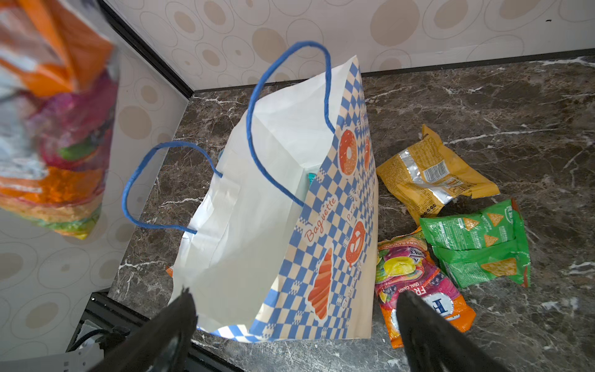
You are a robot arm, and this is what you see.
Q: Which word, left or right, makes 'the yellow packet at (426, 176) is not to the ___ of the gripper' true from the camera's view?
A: left
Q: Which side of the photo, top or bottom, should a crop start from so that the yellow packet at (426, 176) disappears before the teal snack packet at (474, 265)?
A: top
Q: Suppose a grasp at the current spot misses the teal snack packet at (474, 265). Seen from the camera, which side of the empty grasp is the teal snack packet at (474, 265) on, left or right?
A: right
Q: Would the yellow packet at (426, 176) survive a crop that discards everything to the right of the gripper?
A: no
